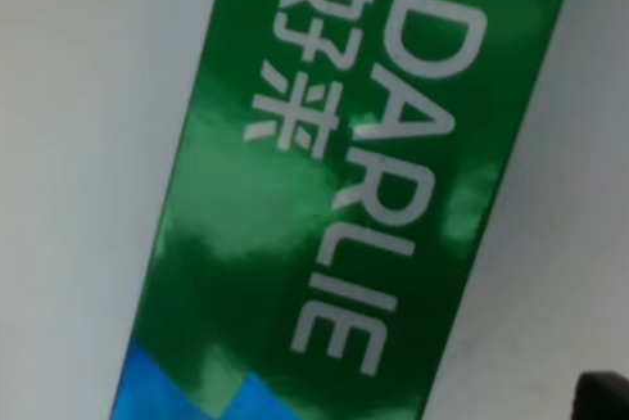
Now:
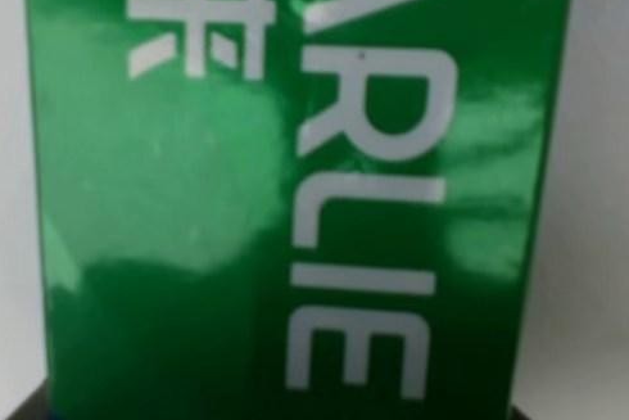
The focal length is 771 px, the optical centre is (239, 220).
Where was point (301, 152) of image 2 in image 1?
[334, 206]
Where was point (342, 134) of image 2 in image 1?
[360, 202]
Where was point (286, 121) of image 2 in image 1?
[330, 187]
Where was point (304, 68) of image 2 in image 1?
[347, 159]
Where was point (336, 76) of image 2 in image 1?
[365, 168]
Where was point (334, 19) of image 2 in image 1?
[371, 136]
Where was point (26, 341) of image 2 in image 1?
[94, 331]
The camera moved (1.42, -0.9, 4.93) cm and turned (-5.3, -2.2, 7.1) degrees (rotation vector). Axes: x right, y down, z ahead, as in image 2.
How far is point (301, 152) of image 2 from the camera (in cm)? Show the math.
Match in image 1: (334, 206)
Lens distortion: small
With the camera's turn undone = (334, 206) rotated by (5.3, 2.2, -7.1) degrees = (358, 121)
Parallax in x = 358 - 301 = 57 px
Pixels from centre = 358 - 239 = 119 px
Depth = (focal length * move right - pixels from centre * move ahead) / parallax = (771 * 1.42 - 119 * 4.93) / 57 = (1094.82 - 586.67) / 57 = 508.15 / 57 = 8.9 cm
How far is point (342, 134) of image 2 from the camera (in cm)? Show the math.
Match in image 1: (360, 202)
Lens distortion: small
With the camera's turn undone = (360, 202) rotated by (5.3, 2.2, -7.1) degrees = (384, 113)
Parallax in x = 384 - 342 = 42 px
Pixels from centre = 384 - 239 = 145 px
Depth = (focal length * move right - pixels from centre * move ahead) / parallax = (771 * 1.42 - 145 * 4.93) / 42 = (1094.82 - 714.85) / 42 = 379.97 / 42 = 9.0 cm
